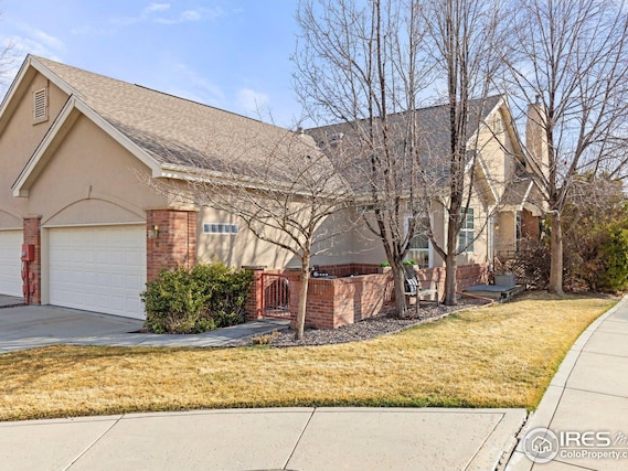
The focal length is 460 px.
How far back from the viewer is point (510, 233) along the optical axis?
740 inches

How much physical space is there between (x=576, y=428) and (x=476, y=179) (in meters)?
9.11

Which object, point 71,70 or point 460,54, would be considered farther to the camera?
point 71,70

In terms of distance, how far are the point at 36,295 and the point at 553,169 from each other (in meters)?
15.3

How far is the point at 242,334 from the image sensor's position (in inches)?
347

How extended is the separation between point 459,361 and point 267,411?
10.1 feet

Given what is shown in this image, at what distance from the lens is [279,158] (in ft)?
28.2

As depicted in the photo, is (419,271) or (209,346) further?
(419,271)

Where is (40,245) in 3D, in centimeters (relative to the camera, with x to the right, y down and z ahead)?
(-793, 29, 1316)

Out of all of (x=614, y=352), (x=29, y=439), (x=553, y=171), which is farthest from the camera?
(x=553, y=171)

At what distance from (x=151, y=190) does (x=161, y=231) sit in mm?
959

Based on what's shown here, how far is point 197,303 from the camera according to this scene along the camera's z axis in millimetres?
9224

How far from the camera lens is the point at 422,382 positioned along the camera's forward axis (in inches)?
224

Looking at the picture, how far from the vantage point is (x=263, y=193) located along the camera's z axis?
10559mm

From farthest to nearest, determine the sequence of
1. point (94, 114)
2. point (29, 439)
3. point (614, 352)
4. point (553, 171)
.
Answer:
point (553, 171)
point (94, 114)
point (614, 352)
point (29, 439)

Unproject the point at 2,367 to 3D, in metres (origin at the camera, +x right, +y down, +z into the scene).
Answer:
(-4.51, 1.92, 6.57)

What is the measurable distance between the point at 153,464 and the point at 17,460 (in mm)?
1251

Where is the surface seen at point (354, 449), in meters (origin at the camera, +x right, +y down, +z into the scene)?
(0.36, 1.89, 4.06)

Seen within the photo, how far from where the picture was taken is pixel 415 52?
9.99 meters

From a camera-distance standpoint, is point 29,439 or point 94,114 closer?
point 29,439

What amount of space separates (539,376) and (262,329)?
5.18 metres

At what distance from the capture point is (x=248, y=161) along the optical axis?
11.1 m

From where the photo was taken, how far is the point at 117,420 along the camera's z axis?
4760 mm
